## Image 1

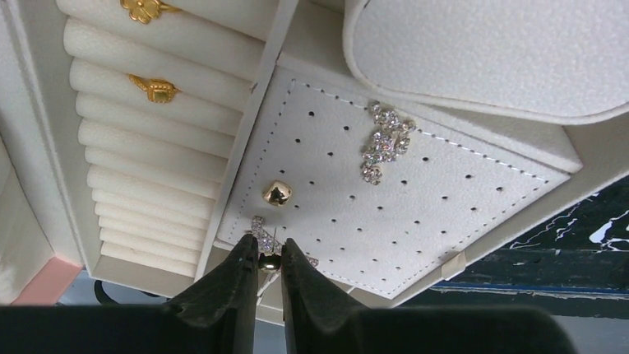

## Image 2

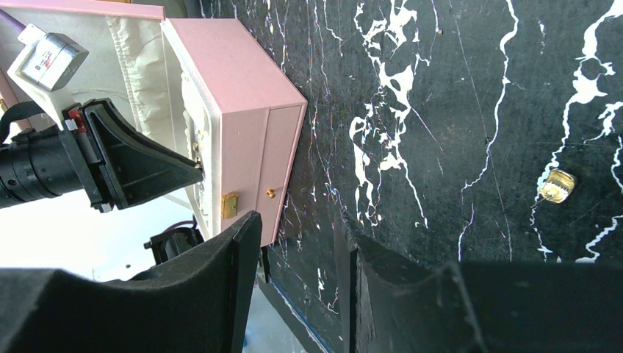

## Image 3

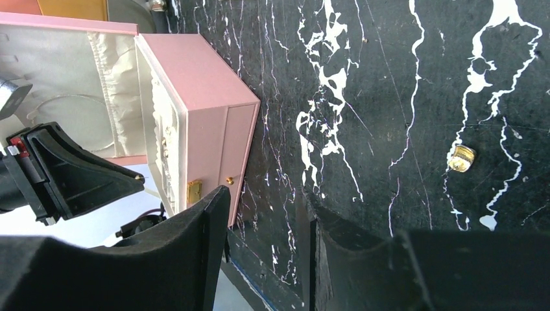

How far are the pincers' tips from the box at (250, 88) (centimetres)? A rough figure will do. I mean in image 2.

The box at (250, 88) sits 16 centimeters from the gripper's fingertips.

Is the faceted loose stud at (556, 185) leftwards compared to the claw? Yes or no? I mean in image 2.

no

